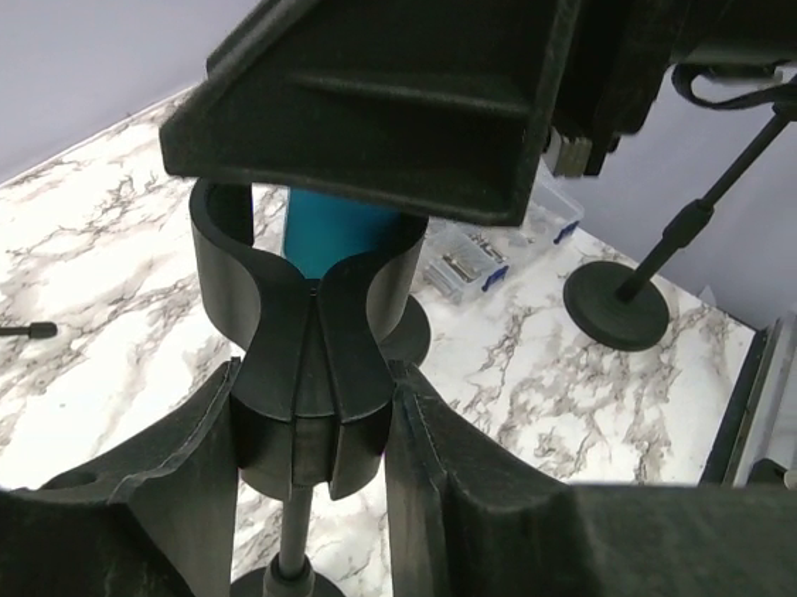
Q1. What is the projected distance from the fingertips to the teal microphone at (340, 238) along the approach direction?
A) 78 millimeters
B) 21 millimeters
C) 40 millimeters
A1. C)

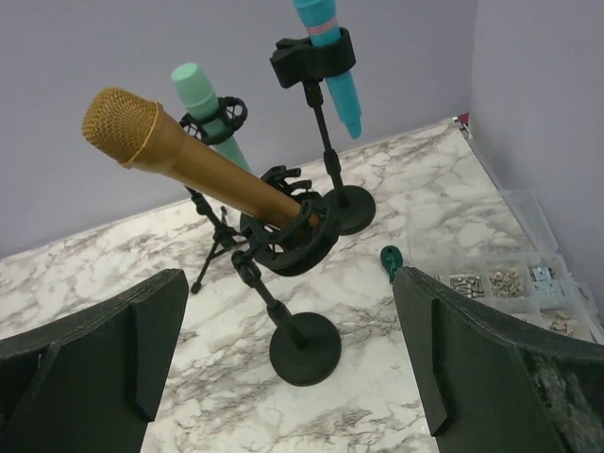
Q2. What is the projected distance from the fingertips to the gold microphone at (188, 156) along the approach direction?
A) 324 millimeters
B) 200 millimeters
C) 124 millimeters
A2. C)

